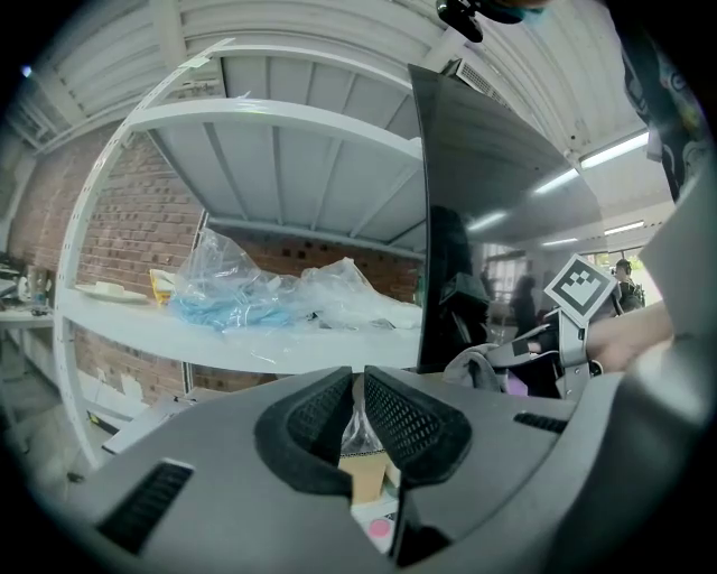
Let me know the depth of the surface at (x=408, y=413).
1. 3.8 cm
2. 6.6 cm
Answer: 2
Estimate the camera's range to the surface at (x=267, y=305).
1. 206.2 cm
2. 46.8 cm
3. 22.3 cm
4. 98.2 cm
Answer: 3
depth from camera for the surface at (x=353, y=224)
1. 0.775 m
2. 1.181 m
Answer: 1
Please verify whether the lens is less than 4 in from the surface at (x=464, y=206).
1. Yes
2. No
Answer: 2
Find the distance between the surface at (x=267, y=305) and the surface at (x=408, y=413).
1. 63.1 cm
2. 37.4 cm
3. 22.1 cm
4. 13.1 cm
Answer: 3
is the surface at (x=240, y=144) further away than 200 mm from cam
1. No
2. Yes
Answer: 2
